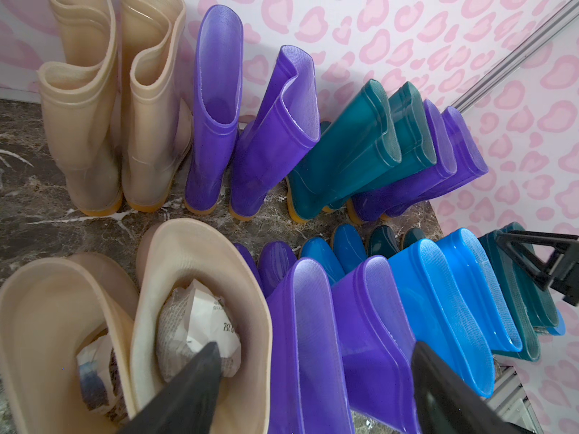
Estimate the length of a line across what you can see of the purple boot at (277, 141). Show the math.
Physical size ≈ 28.4 cm
Edges: (241, 220), (313, 64)
Size in the image = sqrt((313 - 241)^2 + (220 - 64)^2) = 172 px
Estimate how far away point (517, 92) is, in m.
0.67
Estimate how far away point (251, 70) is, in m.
0.50
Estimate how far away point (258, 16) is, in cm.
42.0
